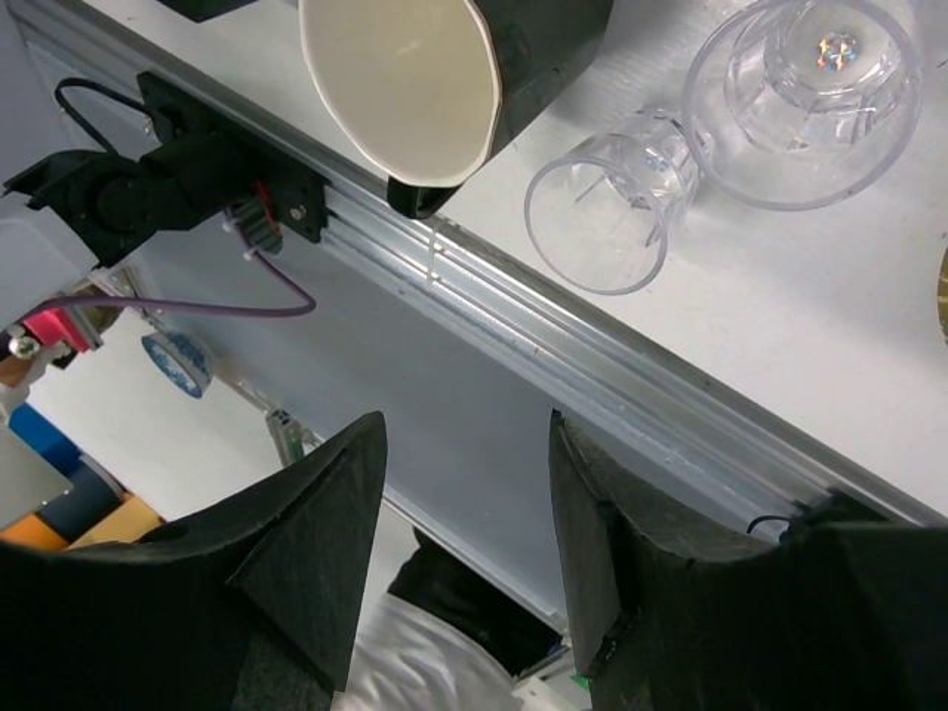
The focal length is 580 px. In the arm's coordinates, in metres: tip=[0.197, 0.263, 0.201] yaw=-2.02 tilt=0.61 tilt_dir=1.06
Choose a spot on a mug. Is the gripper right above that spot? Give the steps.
Mug: at (433, 82)
Spot straight below the gripper: (721, 131)
Offset right in the picture ≈ -0.076 m
Offset up in the picture ≈ 0.039 m
Picture right, in the arm's axes = (cos(yaw), sin(yaw)) = (cos(-2.02), sin(-2.02)) = (-0.434, -0.901)
Picture up, in the arm's axes = (-sin(yaw), cos(yaw)) = (0.901, -0.434)
Move = offset right × picture right + offset up × picture up = -0.076 × (-0.434, -0.901) + 0.039 × (0.901, -0.434) = (0.068, 0.052) m
Goal = tip + move = (0.197, 0.263) + (0.068, 0.052) = (0.265, 0.315) m
Distance to move = √(0.068² + 0.052²) = 0.086 m
Lined up (within 0.02 m)? 0.086 ≥ 0.02, so no
